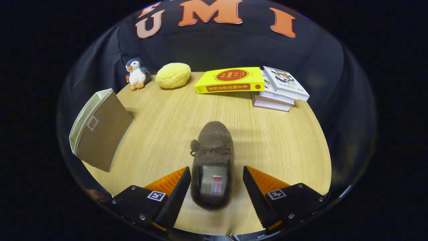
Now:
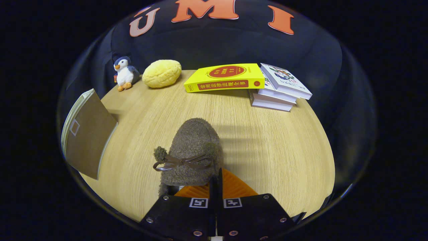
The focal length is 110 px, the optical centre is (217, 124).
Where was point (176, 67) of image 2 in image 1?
[186, 70]
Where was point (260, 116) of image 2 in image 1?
[261, 115]
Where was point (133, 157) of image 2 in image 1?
[149, 148]
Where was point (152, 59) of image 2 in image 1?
[161, 60]
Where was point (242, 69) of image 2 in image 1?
[246, 73]
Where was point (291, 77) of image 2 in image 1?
[291, 79]
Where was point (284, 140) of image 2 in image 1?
[281, 136]
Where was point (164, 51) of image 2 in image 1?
[171, 53]
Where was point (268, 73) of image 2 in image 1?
[269, 76]
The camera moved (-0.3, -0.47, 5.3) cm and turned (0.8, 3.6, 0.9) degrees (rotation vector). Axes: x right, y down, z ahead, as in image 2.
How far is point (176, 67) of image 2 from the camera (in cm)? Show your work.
Match in image 1: (186, 70)
Lens distortion: too large to triangulate
Estimated depth ≈ 35.4 cm
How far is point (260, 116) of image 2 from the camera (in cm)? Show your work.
Match in image 1: (261, 115)
Lens distortion: small
Corrected for the turn = (261, 115) rotated by (-0.8, -3.6, -0.9) degrees = (253, 116)
Shift in x = 253 - 260 = -7 px, too small to triangulate
Estimated depth ≈ 30.2 cm
